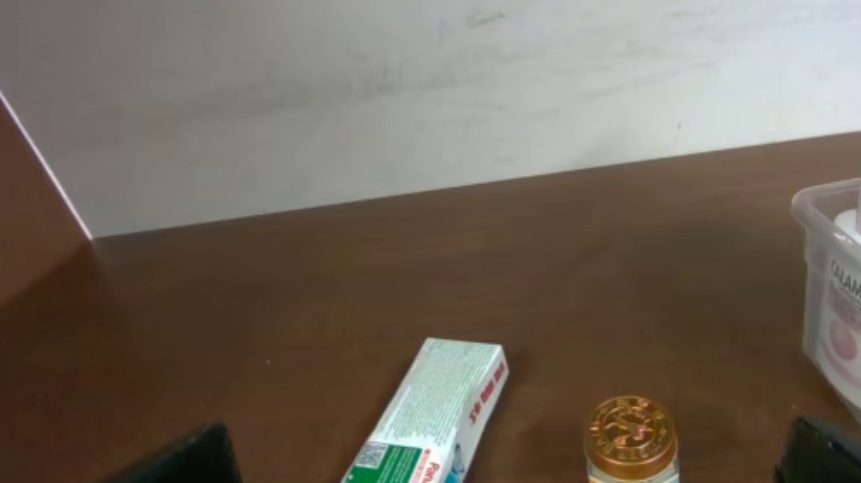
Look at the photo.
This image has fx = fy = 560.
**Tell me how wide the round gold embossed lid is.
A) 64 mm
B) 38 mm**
B)

